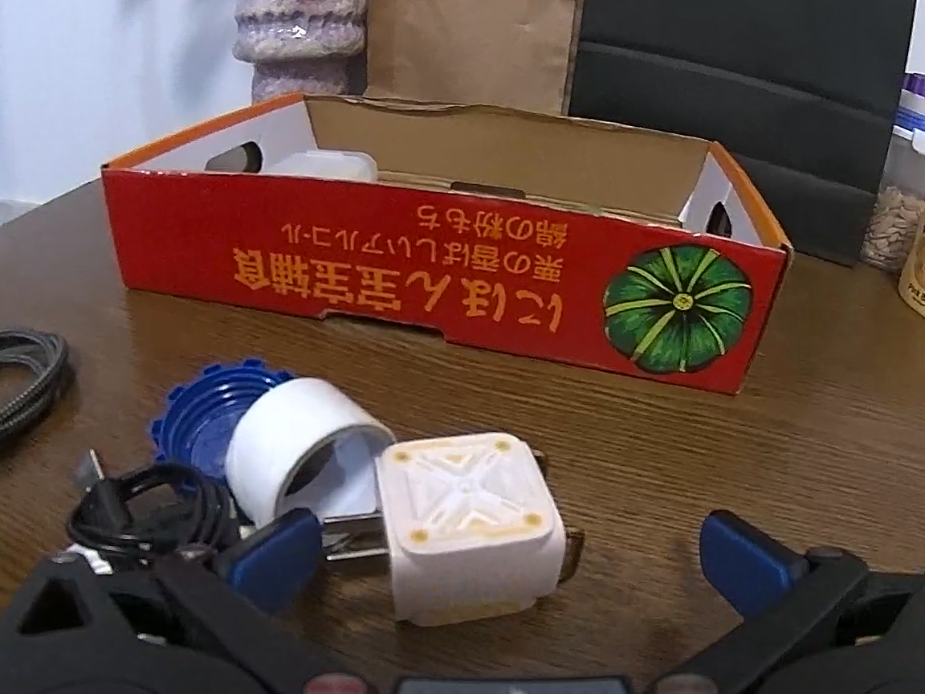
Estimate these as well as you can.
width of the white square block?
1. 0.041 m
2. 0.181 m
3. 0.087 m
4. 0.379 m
1.
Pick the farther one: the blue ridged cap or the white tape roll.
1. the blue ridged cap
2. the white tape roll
1.
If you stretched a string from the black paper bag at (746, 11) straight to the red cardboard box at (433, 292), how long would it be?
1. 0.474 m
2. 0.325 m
2.
